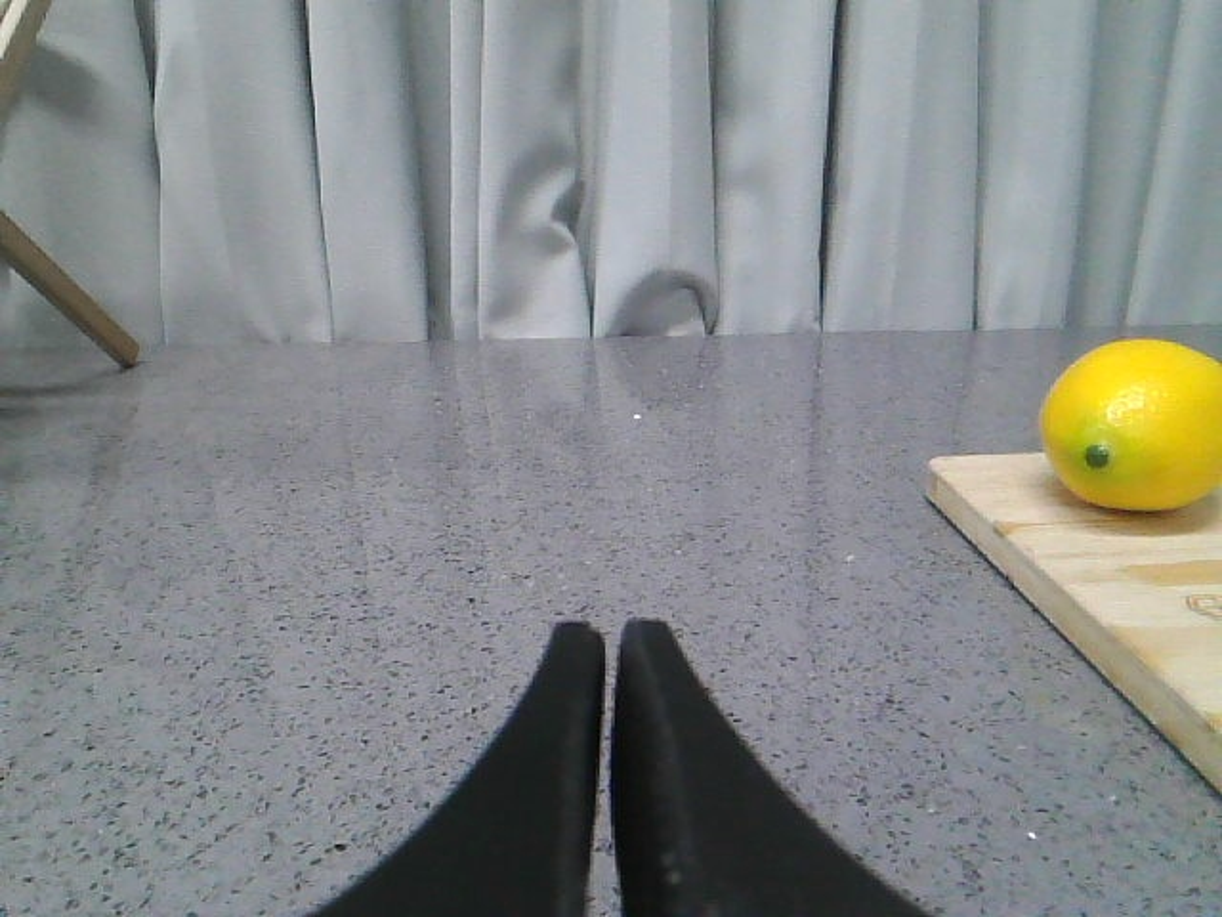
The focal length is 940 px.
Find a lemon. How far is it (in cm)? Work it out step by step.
Location: (1131, 419)
Opposite edges: (1130, 341), (1130, 509)
Apparent size = 509 - 341 = 168 px
True size: about 6.3 cm
Distance from the camera = focal length * true size / apparent size = 940 * 6.3 / 168 = 35.2 cm
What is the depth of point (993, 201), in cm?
72.6
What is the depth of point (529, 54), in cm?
67.5
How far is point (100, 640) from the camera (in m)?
0.322
